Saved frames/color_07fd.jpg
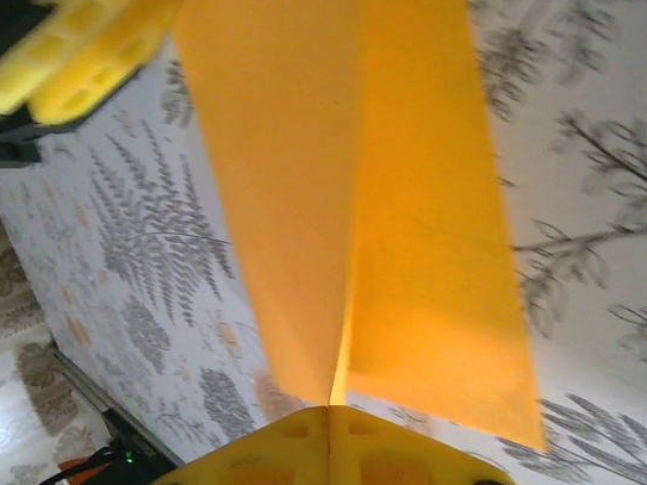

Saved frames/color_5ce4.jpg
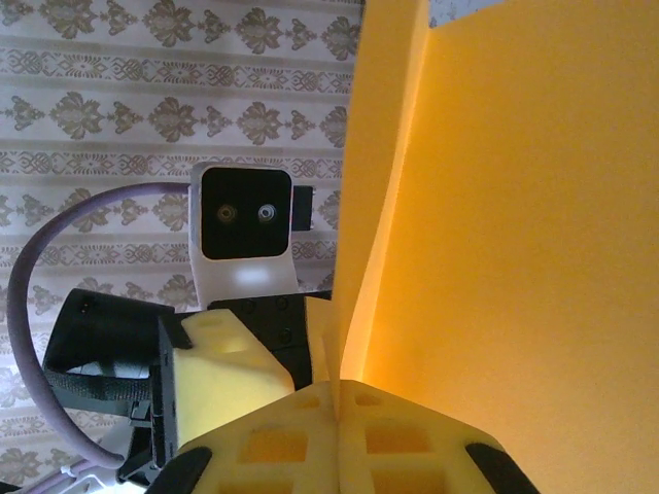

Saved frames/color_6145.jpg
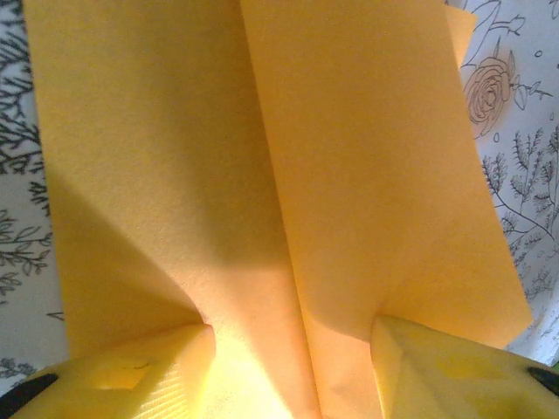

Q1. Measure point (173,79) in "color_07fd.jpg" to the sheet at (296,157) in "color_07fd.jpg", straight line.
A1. 2.5 inches

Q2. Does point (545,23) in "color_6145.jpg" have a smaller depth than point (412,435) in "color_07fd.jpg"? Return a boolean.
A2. false

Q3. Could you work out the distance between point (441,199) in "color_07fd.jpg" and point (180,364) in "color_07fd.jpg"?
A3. 8.3 inches

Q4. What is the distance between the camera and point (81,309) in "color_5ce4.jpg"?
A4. 8.5 inches

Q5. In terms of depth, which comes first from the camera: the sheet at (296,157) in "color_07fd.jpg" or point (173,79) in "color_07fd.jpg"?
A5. the sheet at (296,157) in "color_07fd.jpg"

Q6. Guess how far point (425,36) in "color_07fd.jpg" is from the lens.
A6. 3.5 inches

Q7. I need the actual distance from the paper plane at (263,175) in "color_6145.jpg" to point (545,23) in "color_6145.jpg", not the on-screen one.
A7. 4.3 inches

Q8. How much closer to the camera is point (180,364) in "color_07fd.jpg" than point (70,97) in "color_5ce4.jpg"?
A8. 12.8 inches

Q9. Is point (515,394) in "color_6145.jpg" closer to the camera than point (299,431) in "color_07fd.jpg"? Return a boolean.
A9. true

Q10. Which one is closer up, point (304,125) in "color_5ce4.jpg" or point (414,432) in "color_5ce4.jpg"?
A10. point (414,432) in "color_5ce4.jpg"

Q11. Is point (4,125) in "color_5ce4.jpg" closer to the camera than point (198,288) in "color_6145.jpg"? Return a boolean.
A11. false

